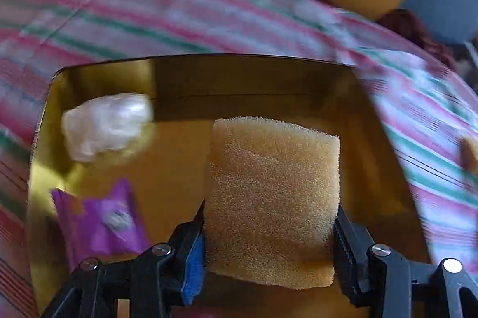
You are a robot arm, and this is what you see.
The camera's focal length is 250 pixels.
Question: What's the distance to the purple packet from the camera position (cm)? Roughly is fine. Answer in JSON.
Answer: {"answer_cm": 12}

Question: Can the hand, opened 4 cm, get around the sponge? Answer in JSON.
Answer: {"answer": false}

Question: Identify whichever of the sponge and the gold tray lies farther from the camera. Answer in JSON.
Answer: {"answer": "gold tray"}

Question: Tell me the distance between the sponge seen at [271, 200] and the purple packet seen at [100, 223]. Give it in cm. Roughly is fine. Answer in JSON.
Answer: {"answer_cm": 11}

